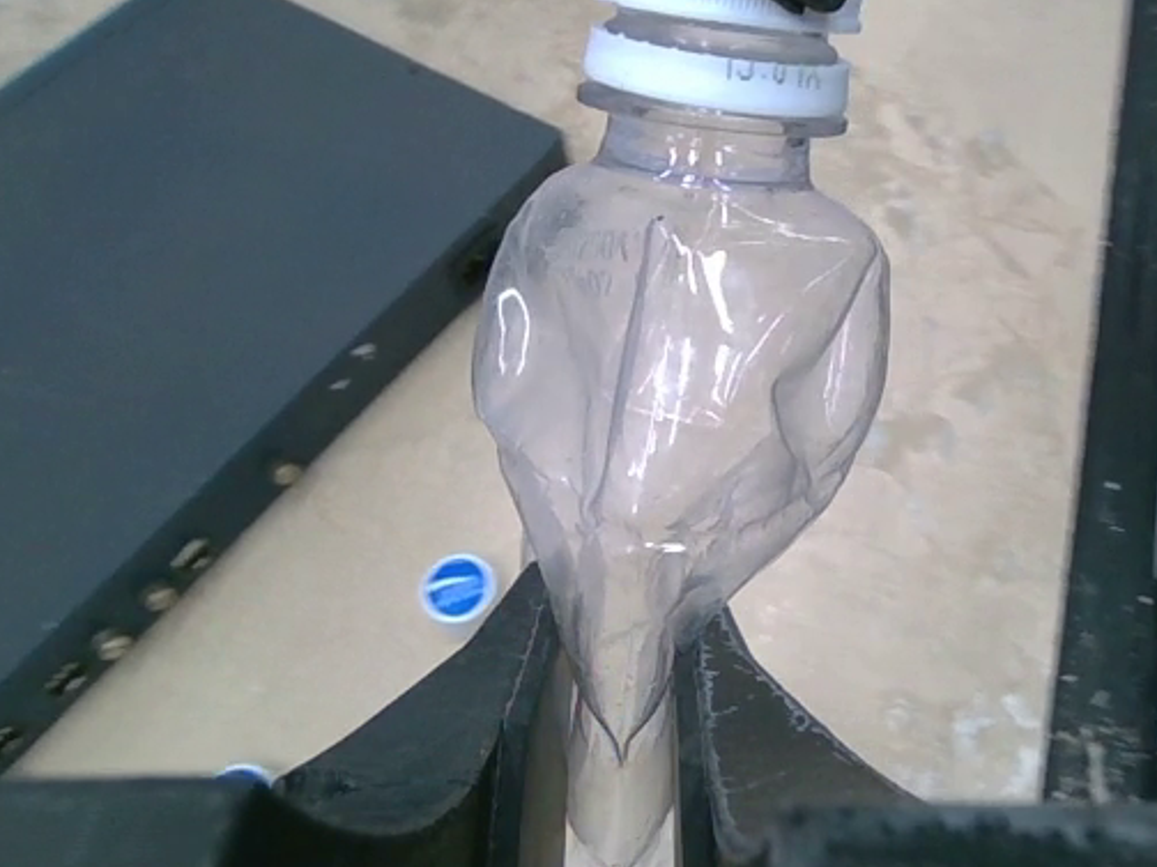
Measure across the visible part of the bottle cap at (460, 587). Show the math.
Real span: about 2.9 cm
Endpoints: (431, 617), (484, 563)
Span in the image = sqrt((484 - 431)^2 + (617 - 563)^2) = 76 px
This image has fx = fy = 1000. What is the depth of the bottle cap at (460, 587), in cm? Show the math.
Distance from the camera = focal length * real span / span in the image = 1000 * 2.9 / 76 = 38.2 cm
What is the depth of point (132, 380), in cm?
42.0
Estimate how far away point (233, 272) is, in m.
0.45
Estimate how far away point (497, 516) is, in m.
0.42
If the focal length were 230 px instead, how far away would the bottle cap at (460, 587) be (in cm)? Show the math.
Distance from the camera = focal length * real span / span in the image = 230 * 2.9 / 76 = 8.8 cm
